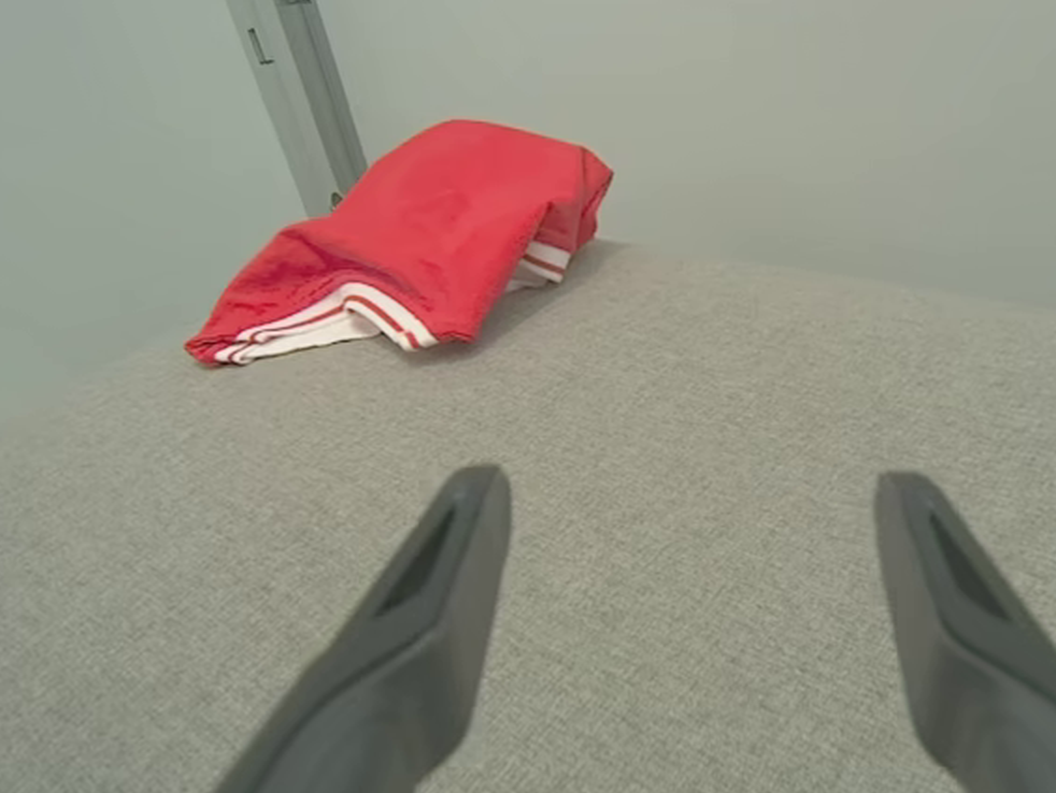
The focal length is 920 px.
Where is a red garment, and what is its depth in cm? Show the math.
Position in the image: (462, 223)
Opposite edges: (263, 356), (576, 148)
Size in the image = √((576 - 263)² + (356 - 148)²) = 376 px
True size ≈ 21.1 cm
Distance = focal length · true size / size in the image = 920 · 21.1 / 376 = 51.6 cm
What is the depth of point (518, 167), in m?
0.526
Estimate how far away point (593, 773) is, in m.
0.235
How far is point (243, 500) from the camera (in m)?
0.367
